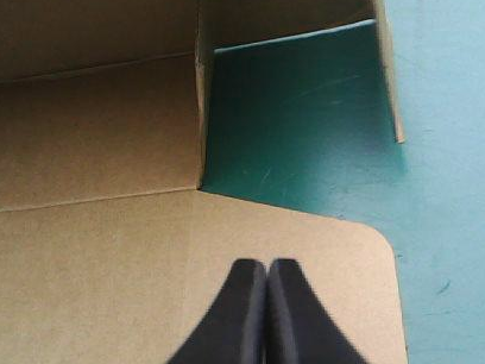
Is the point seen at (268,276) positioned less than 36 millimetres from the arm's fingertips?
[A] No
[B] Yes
[B]

